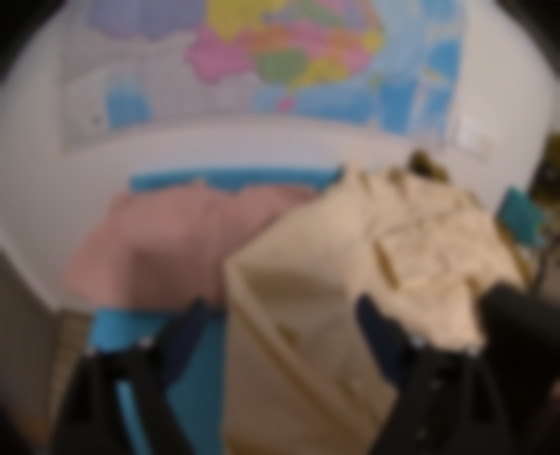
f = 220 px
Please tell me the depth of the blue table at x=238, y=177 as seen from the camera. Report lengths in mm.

About 420mm.

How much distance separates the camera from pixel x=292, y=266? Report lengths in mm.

It's about 229mm away.

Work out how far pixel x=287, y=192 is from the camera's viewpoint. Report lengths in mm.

Maybe 345mm.

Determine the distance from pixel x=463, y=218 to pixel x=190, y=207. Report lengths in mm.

Just about 560mm.

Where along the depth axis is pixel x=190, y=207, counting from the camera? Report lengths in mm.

Roughly 311mm.

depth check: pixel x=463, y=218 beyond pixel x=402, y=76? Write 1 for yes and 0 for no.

1

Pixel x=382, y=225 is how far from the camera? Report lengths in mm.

Approximately 353mm.

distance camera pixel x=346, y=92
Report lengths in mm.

The depth is 338mm.

